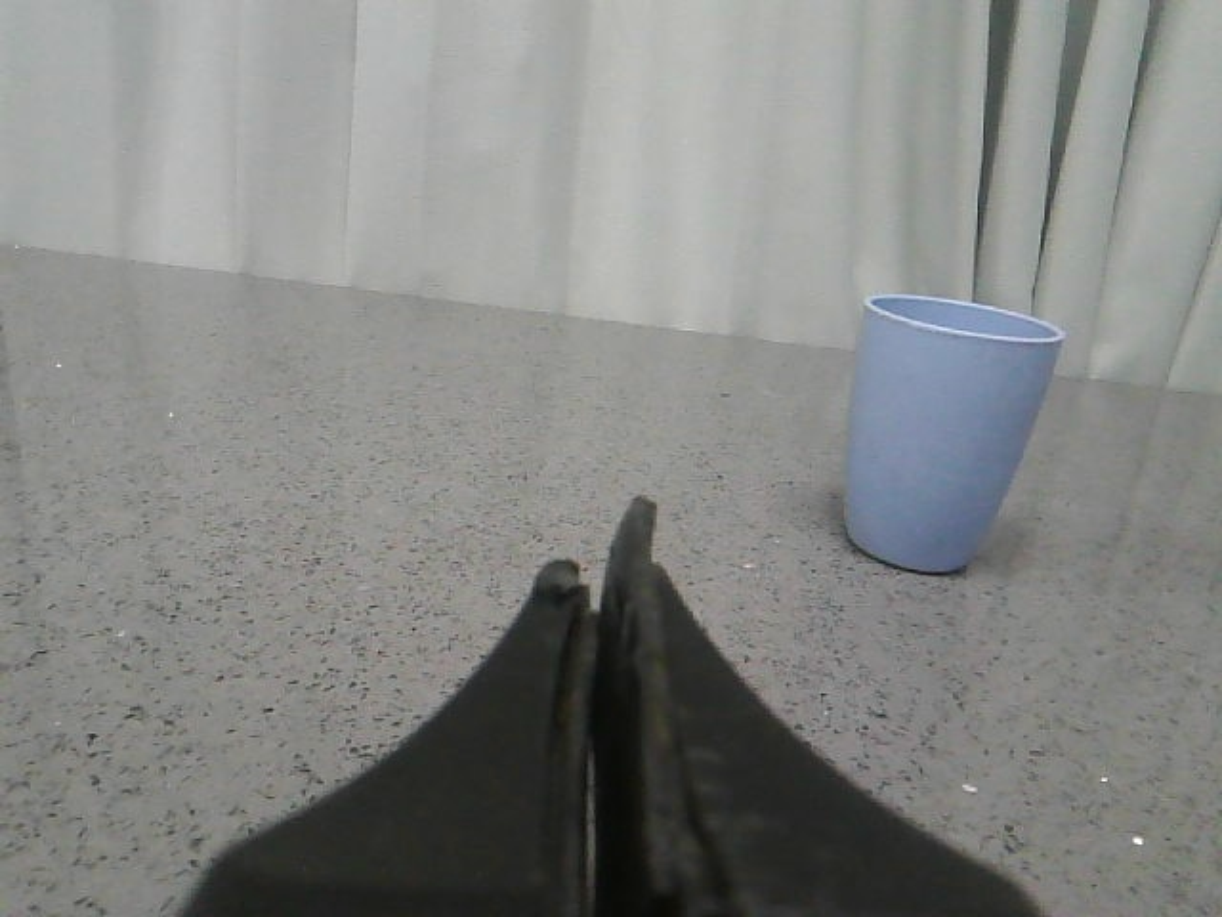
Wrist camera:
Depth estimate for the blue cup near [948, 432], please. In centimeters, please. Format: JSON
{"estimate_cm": 36}
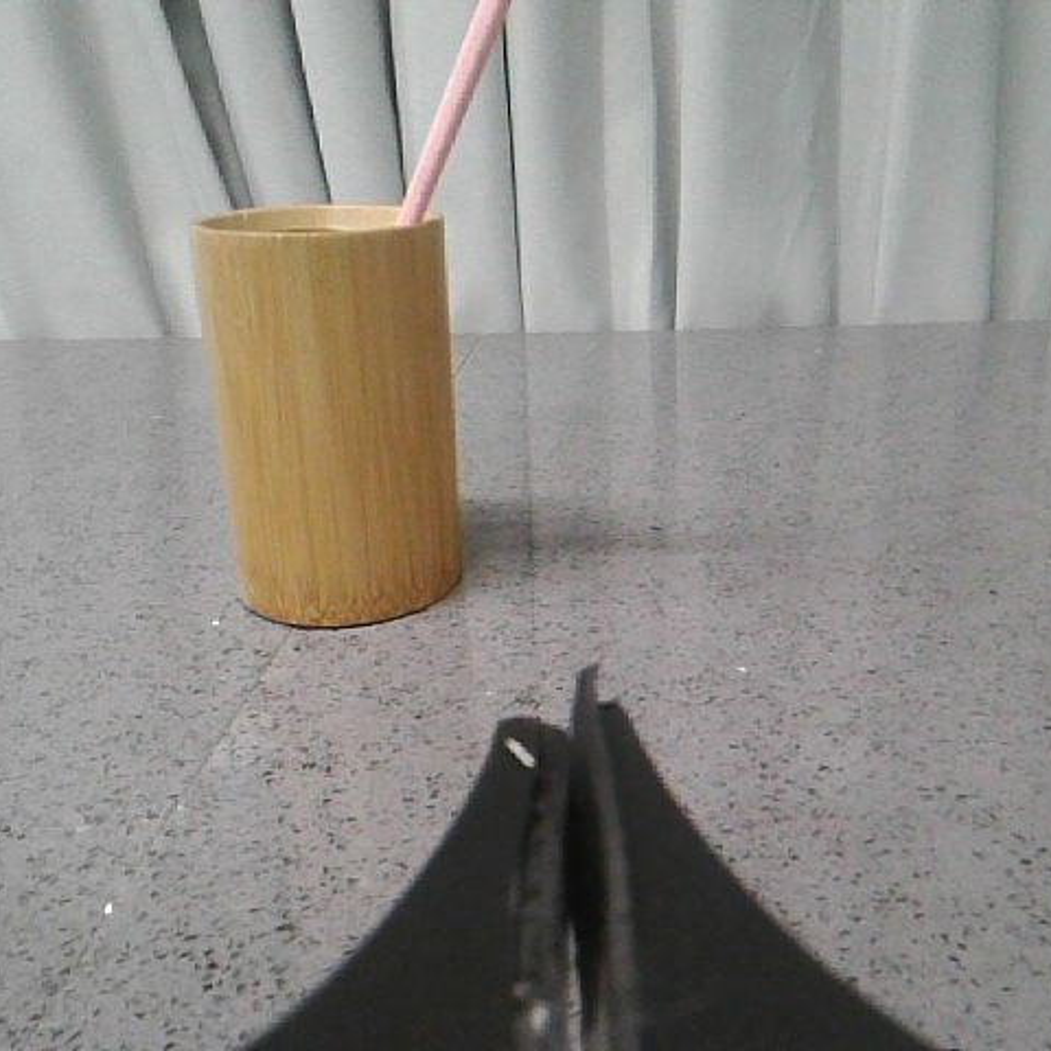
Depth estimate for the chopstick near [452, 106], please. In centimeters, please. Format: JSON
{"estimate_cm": 32}
